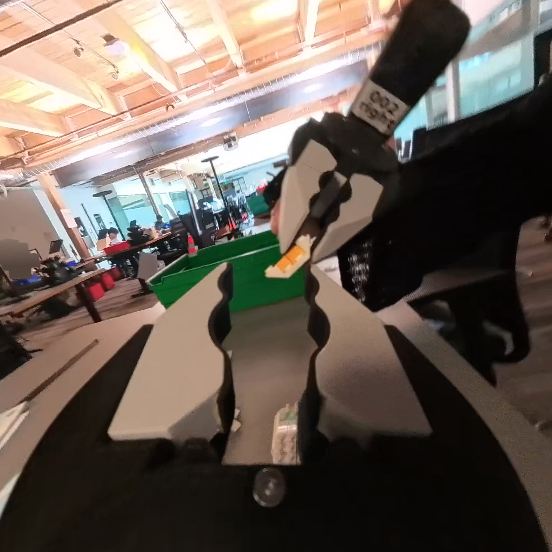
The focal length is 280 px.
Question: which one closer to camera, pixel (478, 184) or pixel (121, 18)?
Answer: Pixel (478, 184)

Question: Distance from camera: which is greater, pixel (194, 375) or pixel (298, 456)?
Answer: Pixel (298, 456)

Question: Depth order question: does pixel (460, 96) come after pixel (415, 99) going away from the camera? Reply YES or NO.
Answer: YES

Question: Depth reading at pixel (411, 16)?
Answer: 7.2 inches

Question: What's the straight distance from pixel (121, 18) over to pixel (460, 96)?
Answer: 213.1 inches

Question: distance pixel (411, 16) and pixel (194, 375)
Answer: 9.3 inches

